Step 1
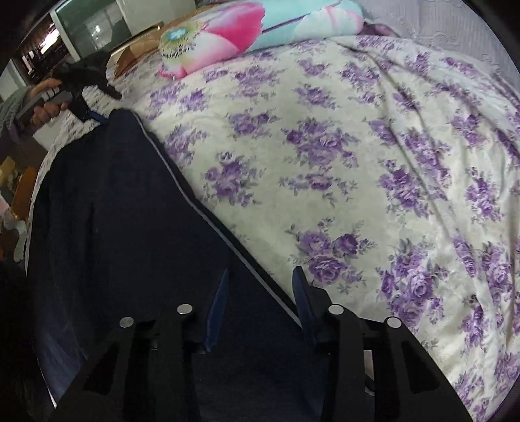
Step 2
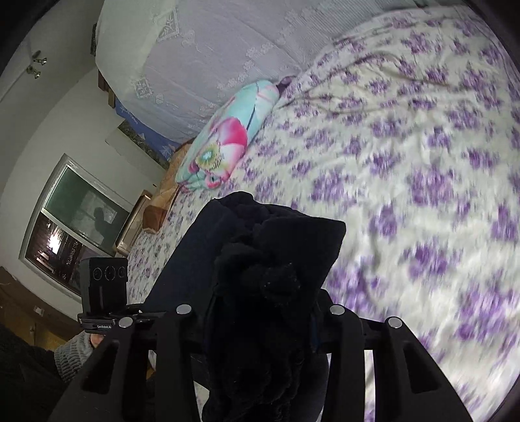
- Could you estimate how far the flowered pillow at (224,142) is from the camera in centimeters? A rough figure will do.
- Roughly 55 centimetres.
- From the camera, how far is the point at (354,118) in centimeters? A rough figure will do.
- Its depth is about 35 centimetres.
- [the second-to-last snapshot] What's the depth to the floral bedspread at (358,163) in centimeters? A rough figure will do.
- Its depth is about 17 centimetres.
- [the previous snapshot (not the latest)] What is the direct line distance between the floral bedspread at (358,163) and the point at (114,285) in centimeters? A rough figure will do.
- Around 26 centimetres.
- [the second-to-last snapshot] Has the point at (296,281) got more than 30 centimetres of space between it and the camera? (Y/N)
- N
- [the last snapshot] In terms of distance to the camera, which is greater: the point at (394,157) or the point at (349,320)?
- That's the point at (394,157).
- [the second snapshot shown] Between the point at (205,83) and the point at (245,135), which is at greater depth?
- The point at (205,83) is deeper.
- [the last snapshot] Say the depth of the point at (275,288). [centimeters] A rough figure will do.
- Looks like 10 centimetres.
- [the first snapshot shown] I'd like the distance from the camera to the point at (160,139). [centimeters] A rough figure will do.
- Roughly 22 centimetres.
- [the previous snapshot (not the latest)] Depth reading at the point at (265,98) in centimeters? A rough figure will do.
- I'd estimate 22 centimetres.
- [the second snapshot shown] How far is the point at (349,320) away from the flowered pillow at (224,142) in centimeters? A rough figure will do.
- About 57 centimetres apart.
